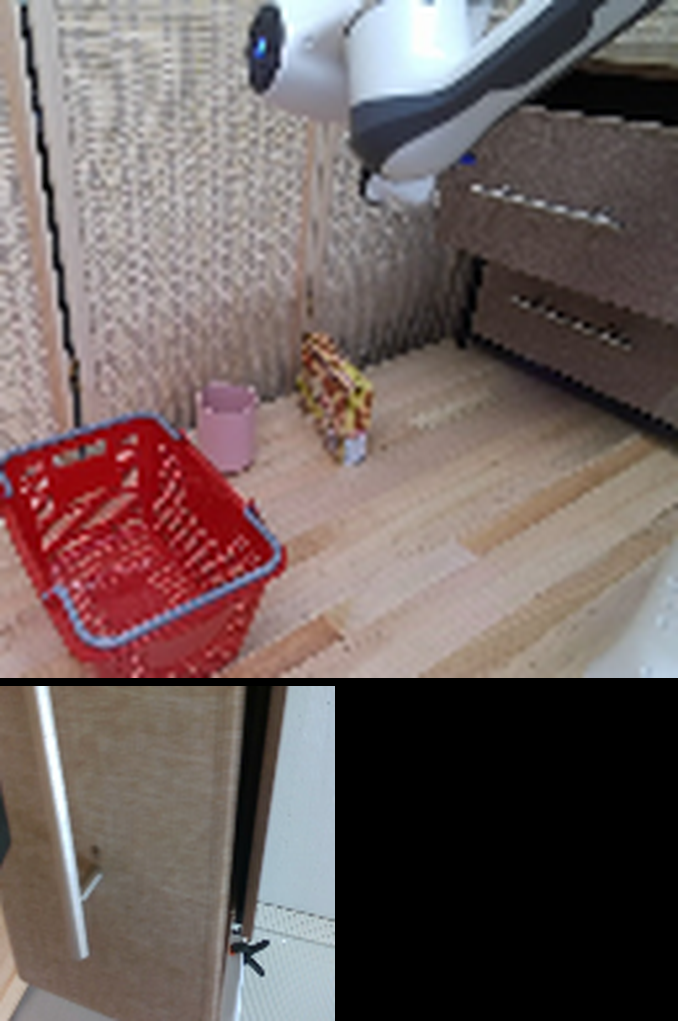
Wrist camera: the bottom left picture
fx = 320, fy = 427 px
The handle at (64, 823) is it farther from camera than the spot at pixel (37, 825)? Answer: no
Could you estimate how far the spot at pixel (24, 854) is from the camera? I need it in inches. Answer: 10.3in or so.
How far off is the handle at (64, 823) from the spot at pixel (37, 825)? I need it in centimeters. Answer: 5.8cm
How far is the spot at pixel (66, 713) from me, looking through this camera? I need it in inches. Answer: The spot at pixel (66, 713) sits about 7.9in away.
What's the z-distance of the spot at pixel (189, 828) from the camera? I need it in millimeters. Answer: It's roughly 204mm from the lens.
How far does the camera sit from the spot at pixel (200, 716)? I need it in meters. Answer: Approximately 0.176m.
